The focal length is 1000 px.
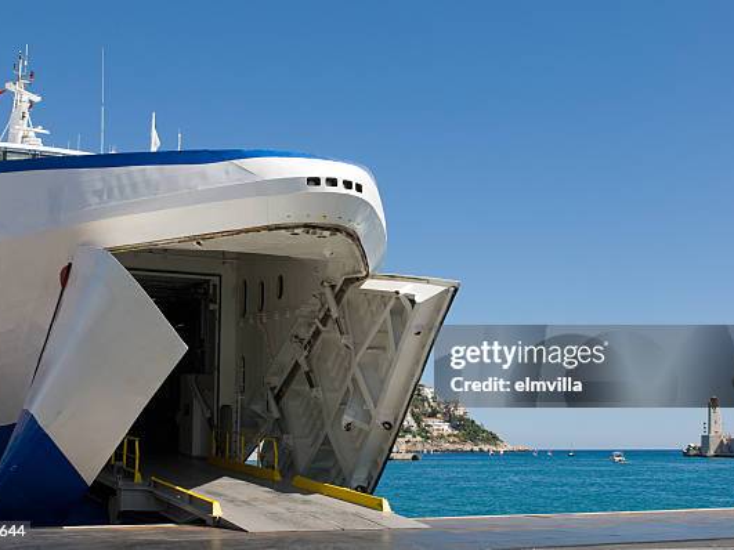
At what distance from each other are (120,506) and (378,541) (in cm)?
554

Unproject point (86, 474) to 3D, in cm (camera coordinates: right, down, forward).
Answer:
(-355, 252, 1256)

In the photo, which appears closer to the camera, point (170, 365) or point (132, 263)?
point (170, 365)

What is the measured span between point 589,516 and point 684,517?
129cm

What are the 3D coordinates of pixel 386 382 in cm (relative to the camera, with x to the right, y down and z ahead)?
(30, 166, 1543)

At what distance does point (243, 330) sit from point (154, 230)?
22.7 feet

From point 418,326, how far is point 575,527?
406 cm

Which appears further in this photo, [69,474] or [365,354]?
[365,354]

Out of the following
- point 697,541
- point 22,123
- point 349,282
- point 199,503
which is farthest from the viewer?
point 22,123

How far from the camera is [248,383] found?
61.2ft

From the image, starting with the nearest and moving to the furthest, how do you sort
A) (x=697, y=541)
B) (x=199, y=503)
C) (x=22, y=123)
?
(x=697, y=541) → (x=199, y=503) → (x=22, y=123)

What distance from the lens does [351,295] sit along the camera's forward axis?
1587 centimetres

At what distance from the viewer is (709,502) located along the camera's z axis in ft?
174

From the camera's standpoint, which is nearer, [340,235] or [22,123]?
[340,235]

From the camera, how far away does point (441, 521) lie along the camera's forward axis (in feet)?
42.3

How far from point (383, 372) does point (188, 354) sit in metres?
7.13

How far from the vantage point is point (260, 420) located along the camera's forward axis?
59.7 feet

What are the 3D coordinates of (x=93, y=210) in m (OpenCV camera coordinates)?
(-3.34, -0.78, 12.13)

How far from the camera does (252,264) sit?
61.2ft

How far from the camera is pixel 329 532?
1137 centimetres

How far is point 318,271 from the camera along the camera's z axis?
16.3 meters

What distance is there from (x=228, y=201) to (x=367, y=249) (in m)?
2.60

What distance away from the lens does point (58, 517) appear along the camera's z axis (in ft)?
41.6
